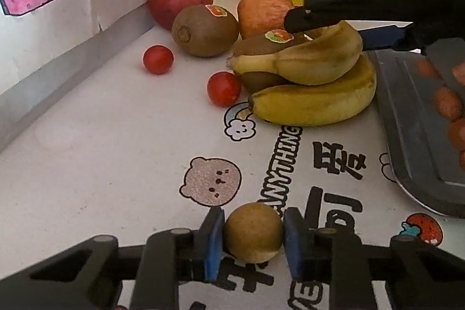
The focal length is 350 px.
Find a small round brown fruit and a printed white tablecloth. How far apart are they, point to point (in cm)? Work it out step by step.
Small round brown fruit: at (253, 231), depth ≈ 13.2 cm
Printed white tablecloth: at (108, 162), depth ≈ 19.9 cm
Offset in the image plane ≈ 8.9 cm
Depth offset = 19.9 - 13.2 = 6.7 cm
Distance = √(offset in the image plane² + depth offset²) = √(8.9² + 6.7²) = 11.1 cm
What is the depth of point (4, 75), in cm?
17.1
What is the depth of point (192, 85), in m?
0.282
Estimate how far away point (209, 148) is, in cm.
22.3
